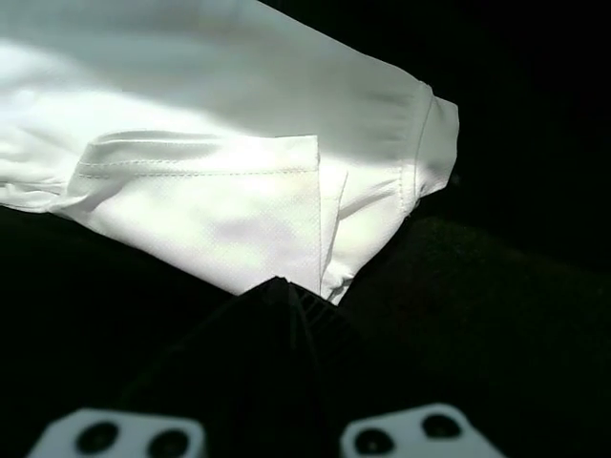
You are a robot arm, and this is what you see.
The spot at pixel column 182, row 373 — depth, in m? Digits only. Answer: 0.092
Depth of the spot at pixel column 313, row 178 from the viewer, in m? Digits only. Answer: 0.209
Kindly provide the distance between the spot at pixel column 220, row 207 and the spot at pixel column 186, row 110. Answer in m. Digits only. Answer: 0.053
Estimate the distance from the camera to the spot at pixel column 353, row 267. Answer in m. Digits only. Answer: 0.217
